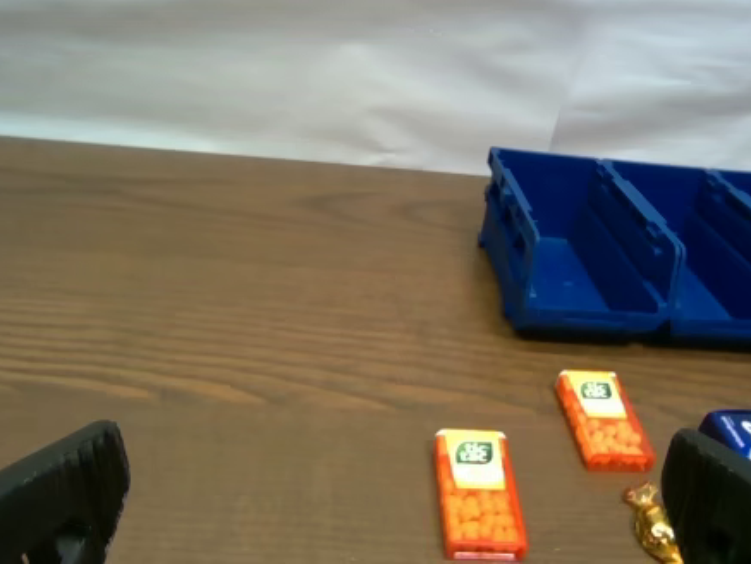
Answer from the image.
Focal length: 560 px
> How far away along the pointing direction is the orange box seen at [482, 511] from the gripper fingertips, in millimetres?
112 mm forward.
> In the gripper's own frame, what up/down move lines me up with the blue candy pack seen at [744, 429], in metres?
Go 0.149 m down.
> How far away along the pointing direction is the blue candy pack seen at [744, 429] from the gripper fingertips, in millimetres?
173 mm forward.
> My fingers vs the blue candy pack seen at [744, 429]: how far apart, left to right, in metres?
It comes to 0.190 m right.
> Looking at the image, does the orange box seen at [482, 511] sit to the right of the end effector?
Yep.
